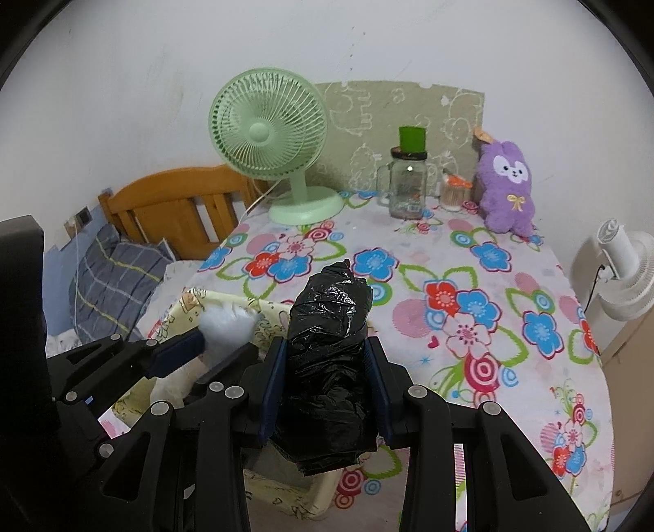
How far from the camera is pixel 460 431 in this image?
0.062m

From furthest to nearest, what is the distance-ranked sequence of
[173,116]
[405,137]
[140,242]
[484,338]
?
[140,242]
[173,116]
[405,137]
[484,338]

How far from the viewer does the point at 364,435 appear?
80 mm

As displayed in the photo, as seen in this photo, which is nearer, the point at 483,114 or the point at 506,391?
the point at 506,391

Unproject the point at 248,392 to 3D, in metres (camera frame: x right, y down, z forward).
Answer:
(-0.026, 0.039, 0.078)

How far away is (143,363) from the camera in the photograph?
0.339 feet

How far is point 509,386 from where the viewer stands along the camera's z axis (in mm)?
209

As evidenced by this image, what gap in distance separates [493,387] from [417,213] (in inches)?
13.87

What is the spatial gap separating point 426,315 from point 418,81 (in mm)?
482

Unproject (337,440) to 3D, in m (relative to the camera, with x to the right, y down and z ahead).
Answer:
(0.005, 0.059, 0.079)

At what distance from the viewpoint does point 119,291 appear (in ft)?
2.204

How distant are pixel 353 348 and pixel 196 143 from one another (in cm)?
76.4

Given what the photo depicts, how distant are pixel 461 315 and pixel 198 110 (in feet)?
2.563

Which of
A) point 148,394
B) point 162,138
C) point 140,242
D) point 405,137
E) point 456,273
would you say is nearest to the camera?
point 148,394

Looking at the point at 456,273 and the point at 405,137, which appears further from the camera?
the point at 405,137

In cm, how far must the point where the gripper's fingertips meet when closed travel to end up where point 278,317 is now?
9.6

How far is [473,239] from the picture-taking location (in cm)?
41.2

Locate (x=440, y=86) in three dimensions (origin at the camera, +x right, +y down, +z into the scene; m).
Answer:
(0.247, -0.414, 0.379)

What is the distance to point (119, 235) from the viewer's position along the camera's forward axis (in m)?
0.885

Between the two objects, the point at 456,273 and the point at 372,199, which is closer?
the point at 456,273

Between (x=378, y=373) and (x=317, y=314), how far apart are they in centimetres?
4.4

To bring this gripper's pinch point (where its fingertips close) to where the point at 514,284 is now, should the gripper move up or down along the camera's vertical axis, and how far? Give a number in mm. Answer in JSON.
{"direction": "up", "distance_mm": 30}

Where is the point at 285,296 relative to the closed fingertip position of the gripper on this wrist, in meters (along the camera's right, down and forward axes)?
(-0.058, -0.014, 0.228)

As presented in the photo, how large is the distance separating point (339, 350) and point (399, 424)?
0.047 metres

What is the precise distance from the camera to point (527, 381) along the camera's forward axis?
0.205 m

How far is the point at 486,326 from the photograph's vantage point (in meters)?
0.274

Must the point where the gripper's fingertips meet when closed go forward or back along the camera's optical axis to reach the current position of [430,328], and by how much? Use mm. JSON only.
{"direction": "forward", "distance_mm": 157}
